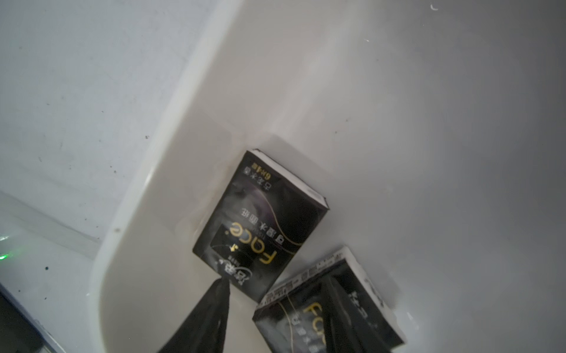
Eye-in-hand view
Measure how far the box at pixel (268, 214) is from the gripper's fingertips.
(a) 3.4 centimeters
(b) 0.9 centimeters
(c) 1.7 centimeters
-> (a)
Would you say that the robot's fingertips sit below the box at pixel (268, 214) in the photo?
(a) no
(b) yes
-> (b)
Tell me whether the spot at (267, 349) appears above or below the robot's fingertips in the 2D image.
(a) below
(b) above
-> (a)
